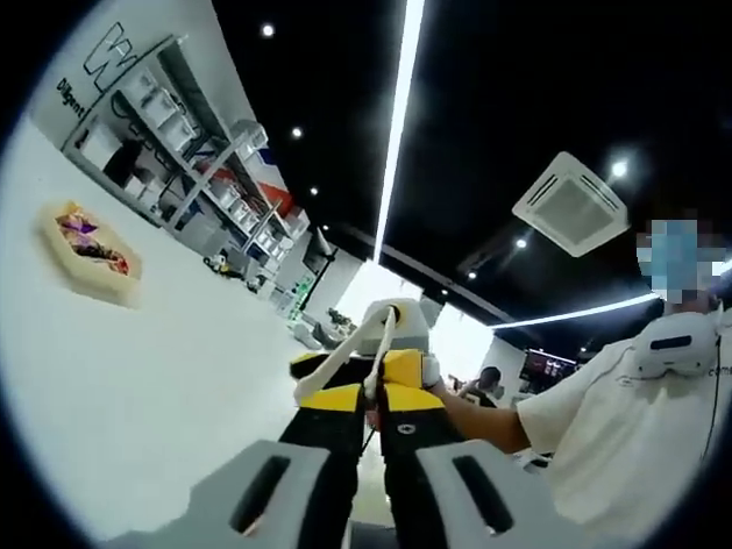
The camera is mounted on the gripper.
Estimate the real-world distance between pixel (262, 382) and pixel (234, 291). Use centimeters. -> about 77.3 cm
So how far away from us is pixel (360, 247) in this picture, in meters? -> about 5.852 m
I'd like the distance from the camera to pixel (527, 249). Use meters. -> about 2.866 m
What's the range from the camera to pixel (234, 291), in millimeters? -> about 955 mm
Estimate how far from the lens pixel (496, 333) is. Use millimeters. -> about 5512 mm
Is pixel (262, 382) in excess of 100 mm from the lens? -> yes
